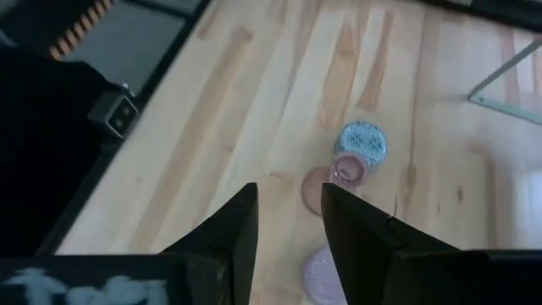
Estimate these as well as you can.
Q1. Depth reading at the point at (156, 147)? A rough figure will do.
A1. Approximately 360 millimeters.

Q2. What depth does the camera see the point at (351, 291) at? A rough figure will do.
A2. 81 millimeters from the camera.

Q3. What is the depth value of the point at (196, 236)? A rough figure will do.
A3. Approximately 65 millimeters.

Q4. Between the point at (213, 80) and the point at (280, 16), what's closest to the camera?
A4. The point at (213, 80) is closer.

